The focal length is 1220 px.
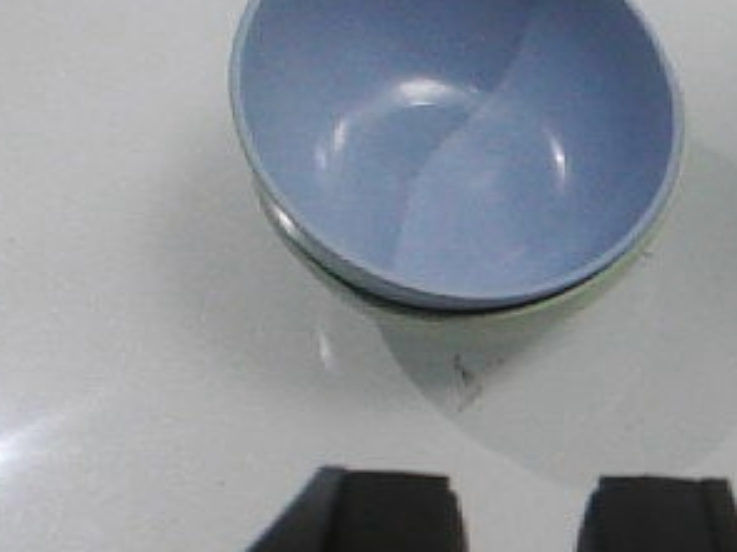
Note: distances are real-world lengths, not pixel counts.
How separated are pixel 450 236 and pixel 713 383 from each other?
96 millimetres

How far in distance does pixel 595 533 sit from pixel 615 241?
9.40 inches

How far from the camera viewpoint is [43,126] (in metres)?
0.45

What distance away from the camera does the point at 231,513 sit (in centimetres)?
37.7

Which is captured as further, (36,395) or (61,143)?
(61,143)

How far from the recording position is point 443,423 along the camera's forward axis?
38.1 cm

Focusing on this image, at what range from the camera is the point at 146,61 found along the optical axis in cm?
46.2

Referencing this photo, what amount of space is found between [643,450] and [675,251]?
0.07m

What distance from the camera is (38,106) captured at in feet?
1.50

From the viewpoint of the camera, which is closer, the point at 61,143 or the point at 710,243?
the point at 710,243

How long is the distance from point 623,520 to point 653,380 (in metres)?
0.28

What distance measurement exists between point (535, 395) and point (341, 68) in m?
0.12

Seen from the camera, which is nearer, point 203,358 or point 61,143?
point 203,358

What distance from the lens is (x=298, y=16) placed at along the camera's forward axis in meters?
0.38

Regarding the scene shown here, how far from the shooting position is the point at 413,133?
1.338 feet

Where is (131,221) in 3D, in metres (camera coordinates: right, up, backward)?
(-0.080, 0.019, -0.431)

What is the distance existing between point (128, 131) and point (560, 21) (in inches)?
6.29

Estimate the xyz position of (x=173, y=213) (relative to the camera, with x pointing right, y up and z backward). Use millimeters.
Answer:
(-66, 21, -430)

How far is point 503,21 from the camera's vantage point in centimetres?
40.0

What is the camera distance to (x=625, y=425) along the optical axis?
0.37 metres

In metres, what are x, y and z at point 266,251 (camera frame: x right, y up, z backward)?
(-0.034, 0.008, -0.419)
